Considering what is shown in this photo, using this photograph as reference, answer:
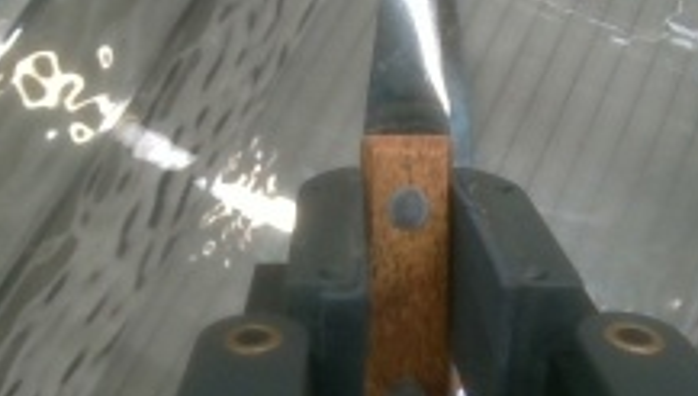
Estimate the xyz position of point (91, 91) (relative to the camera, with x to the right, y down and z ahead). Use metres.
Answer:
(-0.073, -0.030, 0.196)

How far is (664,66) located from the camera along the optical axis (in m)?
0.23

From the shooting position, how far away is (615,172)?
0.732ft

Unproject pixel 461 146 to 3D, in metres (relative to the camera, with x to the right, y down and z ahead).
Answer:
(0.036, -0.017, 0.224)

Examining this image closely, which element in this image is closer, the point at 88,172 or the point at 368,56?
the point at 88,172

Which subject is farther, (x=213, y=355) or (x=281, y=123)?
(x=281, y=123)

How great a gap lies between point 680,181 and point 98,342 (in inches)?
7.20

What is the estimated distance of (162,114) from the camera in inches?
6.66

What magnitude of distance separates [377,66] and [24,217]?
5.44 inches

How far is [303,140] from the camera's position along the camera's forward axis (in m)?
0.23

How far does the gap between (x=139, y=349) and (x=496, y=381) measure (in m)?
0.16

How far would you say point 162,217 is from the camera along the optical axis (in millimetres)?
197

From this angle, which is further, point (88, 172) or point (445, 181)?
point (88, 172)

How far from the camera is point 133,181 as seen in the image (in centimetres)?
17.0

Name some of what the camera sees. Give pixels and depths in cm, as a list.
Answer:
- wooden handle (406, 275): 8.9 cm

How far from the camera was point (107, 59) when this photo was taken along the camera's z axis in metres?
0.20

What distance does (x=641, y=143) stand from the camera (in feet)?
0.74

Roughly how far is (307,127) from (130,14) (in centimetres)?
6.6
